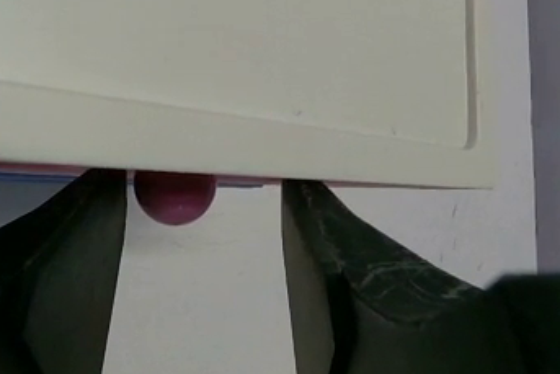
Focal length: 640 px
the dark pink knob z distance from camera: 15 cm
